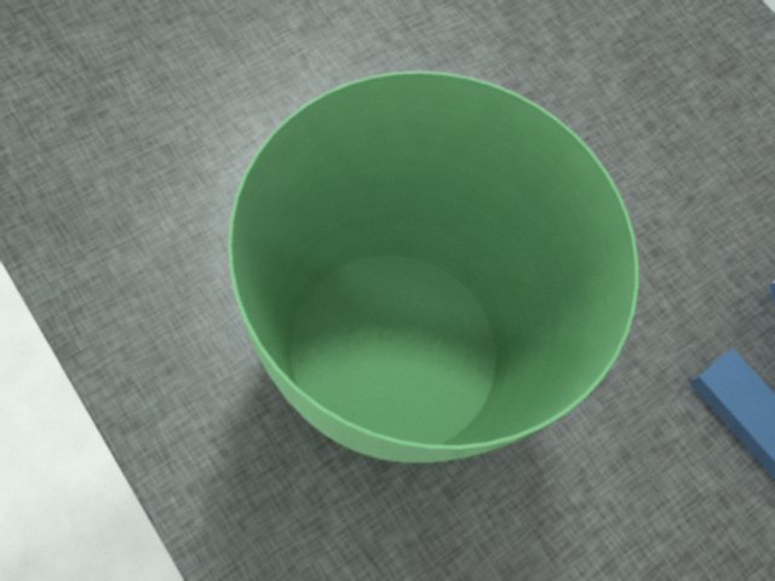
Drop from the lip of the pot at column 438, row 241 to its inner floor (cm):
15.3
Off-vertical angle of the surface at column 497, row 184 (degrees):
8
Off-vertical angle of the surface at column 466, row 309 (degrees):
90
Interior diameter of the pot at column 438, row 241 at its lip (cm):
17.5
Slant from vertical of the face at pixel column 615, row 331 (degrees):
2
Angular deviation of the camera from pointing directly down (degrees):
23
